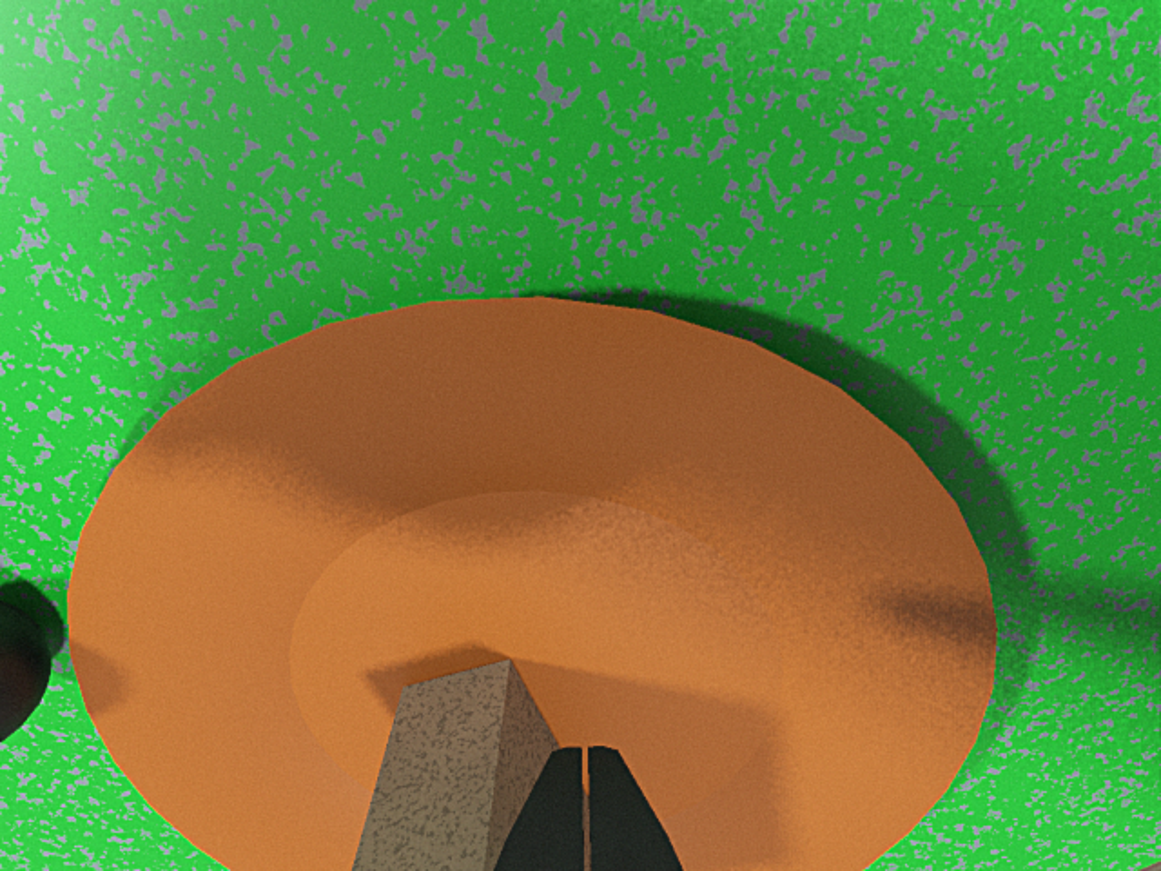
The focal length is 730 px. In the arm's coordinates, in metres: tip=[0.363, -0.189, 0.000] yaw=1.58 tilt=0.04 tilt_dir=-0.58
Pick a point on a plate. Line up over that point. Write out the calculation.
Plate: pixel (546, 541)
Going straight down, the gripper lands at: (585, 530)
Offset right in the picture ≈ -0.010 m
Offset up in the picture ≈ -0.004 m
Picture right, in the arm's axes = (cos(yaw), sin(yaw)) = (cos(1.58), sin(1.58)) = (-0.009, 1.000)
Picture up, in the arm's axes = (-sin(yaw), cos(yaw)) = (-1.000, -0.009)
Move = offset right × picture right + offset up × picture up = -0.010 × (-0.009, 1.000) + (-0.004) × (-1.000, -0.009) = (0.004, -0.010) m
Target = tip + move = (0.363, -0.189) + (0.004, -0.010) = (0.367, -0.199) m
Length of the move = √(0.004² + (-0.010)²) = 0.011 m
Lined up before moving (within 0.02 m)? 0.011 < 0.02, so yes
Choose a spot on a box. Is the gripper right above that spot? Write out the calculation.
Box: pixel (456, 773)
Going straight down, the gripper lands at: (585, 530)
Offset right in the picture ≈ -0.030 m
Offset up in the picture ≈ -0.046 m
Picture right, in the arm's axes = (cos(yaw), sin(yaw)) = (cos(1.58), sin(1.58)) = (-0.009, 1.000)
Picture up, in the arm's axes = (-sin(yaw), cos(yaw)) = (-1.000, -0.009)
Move = offset right × picture right + offset up × picture up = -0.030 × (-0.009, 1.000) + (-0.046) × (-1.000, -0.009) = (0.046, -0.030) m
Target = tip + move = (0.363, -0.189) + (0.046, -0.030) = (0.409, -0.219) m
Length of the move = √(0.046² + (-0.030)²) = 0.055 m
Lined up (within 0.02 m)? 0.055 ≥ 0.02, so no
